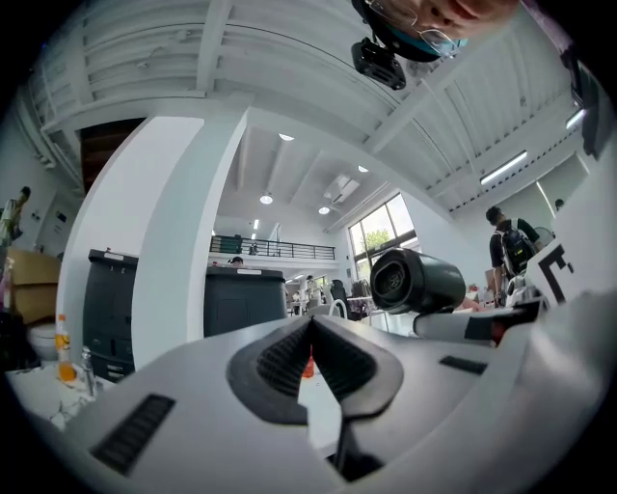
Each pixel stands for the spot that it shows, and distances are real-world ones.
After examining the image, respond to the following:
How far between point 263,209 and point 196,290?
6.28m

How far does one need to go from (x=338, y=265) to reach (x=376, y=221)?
110.14 inches

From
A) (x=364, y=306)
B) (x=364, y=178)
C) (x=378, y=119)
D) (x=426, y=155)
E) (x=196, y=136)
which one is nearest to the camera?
(x=196, y=136)

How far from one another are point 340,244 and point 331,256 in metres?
0.76

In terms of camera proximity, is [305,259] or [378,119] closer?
[378,119]

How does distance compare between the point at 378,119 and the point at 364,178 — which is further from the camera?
the point at 364,178

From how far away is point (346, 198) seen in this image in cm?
624.2

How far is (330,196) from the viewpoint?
584.1cm

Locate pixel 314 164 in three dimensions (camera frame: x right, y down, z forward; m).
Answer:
(0.200, -2.923, 4.817)

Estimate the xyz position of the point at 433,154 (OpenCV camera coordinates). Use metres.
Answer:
(1.861, -1.369, 1.571)

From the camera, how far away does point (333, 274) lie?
7.32 meters

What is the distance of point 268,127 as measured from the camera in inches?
43.83

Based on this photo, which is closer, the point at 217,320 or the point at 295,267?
the point at 217,320

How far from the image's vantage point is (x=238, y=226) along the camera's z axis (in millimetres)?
5980

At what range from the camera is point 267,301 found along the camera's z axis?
763mm

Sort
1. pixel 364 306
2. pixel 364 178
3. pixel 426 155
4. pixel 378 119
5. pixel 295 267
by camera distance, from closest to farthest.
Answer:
pixel 378 119, pixel 426 155, pixel 364 306, pixel 364 178, pixel 295 267

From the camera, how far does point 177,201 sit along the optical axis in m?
0.44

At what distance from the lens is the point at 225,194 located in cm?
555.4

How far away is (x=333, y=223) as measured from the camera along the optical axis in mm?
7073

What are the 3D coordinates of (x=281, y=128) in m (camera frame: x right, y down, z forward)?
(-0.264, -1.100, 1.136)

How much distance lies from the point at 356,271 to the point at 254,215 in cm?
523.2

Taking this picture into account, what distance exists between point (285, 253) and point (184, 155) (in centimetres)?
591.2

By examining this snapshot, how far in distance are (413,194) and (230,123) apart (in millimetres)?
2666
